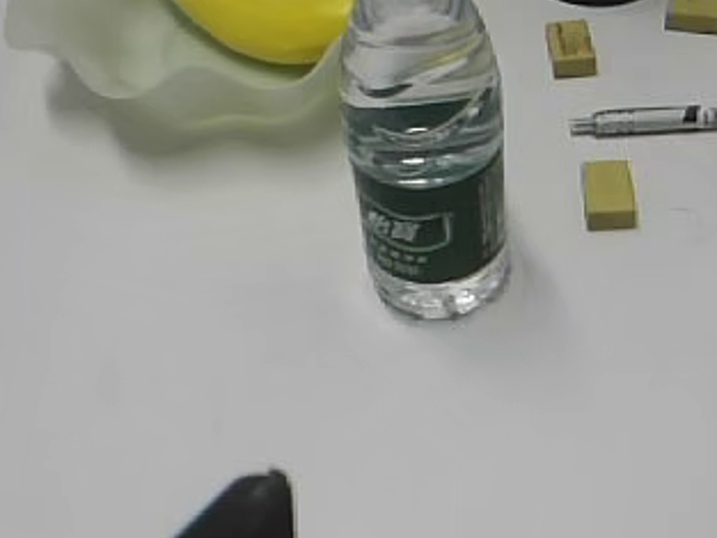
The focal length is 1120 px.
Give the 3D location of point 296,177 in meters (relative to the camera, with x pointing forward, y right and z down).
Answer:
(0.524, -0.028, -0.042)

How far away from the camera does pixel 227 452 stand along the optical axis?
1.397 ft

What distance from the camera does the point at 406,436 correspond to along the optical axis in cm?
41.9

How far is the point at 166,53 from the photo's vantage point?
0.60 m

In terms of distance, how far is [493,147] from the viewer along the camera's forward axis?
397mm

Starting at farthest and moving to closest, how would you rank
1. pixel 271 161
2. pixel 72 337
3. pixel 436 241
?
pixel 271 161, pixel 72 337, pixel 436 241

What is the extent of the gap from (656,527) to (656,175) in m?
0.18

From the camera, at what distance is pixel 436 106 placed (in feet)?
1.22

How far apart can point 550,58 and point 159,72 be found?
20.0cm

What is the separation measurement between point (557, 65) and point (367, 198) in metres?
0.18

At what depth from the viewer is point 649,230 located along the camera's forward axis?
0.47 metres

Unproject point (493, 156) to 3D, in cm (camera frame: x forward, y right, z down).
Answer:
(40.0, 4.8, -4.0)

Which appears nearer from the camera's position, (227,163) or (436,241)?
(436,241)

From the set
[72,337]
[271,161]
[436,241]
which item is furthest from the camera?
[271,161]

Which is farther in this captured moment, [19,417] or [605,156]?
[605,156]

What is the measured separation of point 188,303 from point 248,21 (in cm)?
15.9

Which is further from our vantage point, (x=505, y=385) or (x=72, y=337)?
(x=72, y=337)

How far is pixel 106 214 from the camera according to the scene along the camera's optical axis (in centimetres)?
52.2

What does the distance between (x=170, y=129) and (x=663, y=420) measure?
27.9 cm

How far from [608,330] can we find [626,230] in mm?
57

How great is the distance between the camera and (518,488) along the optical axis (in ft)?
1.30

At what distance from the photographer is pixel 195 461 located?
425 mm

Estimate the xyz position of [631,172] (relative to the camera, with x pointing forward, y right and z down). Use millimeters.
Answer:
(483, 119, -42)
